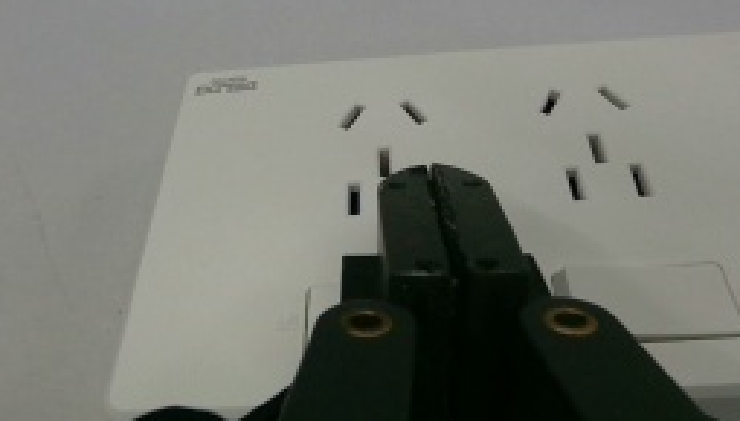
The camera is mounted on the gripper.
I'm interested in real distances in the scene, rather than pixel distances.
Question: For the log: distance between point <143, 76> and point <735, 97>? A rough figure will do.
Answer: 16 cm

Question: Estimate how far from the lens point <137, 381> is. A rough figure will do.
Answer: 10 cm

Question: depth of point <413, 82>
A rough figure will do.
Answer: 15 cm

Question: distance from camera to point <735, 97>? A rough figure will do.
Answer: 13 cm

